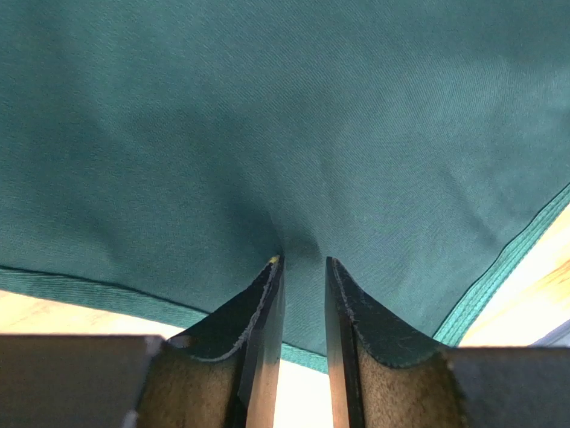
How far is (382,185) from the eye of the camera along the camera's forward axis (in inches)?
6.17

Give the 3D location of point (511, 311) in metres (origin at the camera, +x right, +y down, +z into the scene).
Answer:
(0.146, 0.063, 0.243)

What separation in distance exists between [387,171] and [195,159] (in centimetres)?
7.5

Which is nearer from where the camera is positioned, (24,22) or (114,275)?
(24,22)

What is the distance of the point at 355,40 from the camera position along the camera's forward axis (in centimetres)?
12.4

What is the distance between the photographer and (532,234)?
20.7 cm

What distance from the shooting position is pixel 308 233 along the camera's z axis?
0.507 feet

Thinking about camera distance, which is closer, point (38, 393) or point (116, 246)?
point (38, 393)

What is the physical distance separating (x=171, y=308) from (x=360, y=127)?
0.313 ft

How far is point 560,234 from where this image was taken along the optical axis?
0.730 ft

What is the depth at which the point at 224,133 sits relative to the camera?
0.124m

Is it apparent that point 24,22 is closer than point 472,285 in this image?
Yes

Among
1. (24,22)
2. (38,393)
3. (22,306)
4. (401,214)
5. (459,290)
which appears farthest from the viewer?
(459,290)

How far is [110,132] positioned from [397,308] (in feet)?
0.499

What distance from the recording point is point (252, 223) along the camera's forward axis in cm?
14.3

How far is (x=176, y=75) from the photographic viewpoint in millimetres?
112

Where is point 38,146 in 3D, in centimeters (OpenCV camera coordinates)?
(-6.6, -1.8, 10.8)

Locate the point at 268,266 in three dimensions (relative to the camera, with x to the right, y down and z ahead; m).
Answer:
(-0.005, 0.018, 0.132)

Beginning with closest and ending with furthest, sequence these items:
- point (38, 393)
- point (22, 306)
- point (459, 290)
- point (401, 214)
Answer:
point (38, 393), point (22, 306), point (401, 214), point (459, 290)

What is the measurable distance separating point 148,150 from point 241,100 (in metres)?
0.032

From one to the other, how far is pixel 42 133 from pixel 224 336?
2.98 inches

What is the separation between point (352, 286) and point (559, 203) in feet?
0.531

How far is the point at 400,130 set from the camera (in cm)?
14.7
